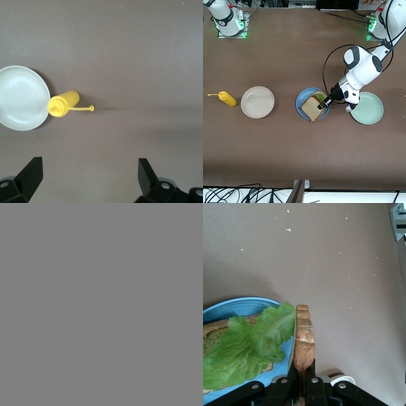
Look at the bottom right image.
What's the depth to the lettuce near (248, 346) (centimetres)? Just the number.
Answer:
22.5
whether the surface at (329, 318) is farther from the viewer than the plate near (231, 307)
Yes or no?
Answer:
Yes.
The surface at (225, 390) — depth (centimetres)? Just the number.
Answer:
27.6
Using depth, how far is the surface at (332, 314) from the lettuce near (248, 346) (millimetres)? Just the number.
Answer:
210
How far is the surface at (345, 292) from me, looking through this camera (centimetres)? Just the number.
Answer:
37.4
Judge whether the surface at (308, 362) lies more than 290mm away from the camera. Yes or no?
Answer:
No.
